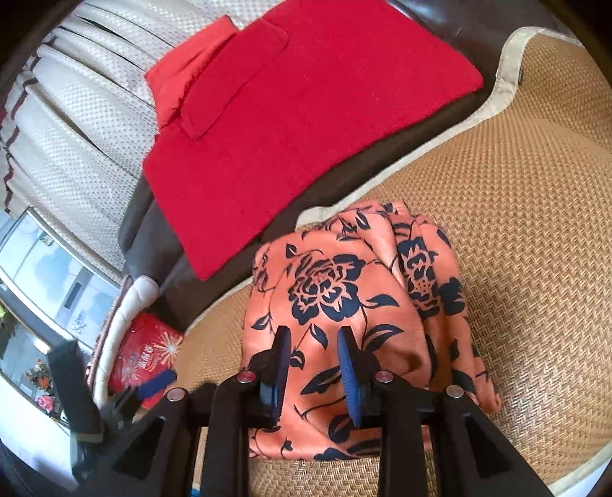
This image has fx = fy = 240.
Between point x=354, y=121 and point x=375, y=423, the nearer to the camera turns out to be point x=375, y=423.
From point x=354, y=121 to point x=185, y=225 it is 470 mm.
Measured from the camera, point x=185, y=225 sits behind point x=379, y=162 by 172 mm.
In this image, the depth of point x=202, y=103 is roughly 428 mm.
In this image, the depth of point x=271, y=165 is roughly 427 mm.
